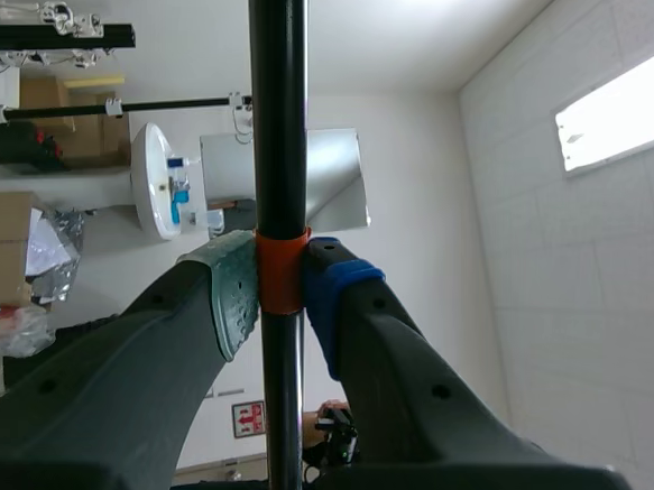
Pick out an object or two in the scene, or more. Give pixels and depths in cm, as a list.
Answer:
- black rod [277,140]: 10.4 cm

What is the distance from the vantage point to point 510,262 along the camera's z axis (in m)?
2.540

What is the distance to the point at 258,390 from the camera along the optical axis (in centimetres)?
236.5

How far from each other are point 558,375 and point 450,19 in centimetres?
182.2

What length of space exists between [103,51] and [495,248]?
90.08 inches

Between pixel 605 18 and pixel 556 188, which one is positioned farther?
pixel 556 188

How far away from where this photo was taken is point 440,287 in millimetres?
2809

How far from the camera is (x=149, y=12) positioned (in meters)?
1.702

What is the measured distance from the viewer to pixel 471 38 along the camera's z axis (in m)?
2.177

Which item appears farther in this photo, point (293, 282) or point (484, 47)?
point (484, 47)

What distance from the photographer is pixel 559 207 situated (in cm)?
204.4

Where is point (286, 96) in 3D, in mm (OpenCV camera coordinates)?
(-9, -34, 99)

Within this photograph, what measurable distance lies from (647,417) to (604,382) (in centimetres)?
21.5

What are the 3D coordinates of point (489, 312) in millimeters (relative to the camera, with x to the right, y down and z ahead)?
(1054, 436, 2860)

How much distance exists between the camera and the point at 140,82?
223.5cm

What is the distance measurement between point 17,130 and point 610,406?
2.820 m

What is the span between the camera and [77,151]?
2.201 m

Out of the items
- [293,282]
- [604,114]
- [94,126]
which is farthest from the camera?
[94,126]
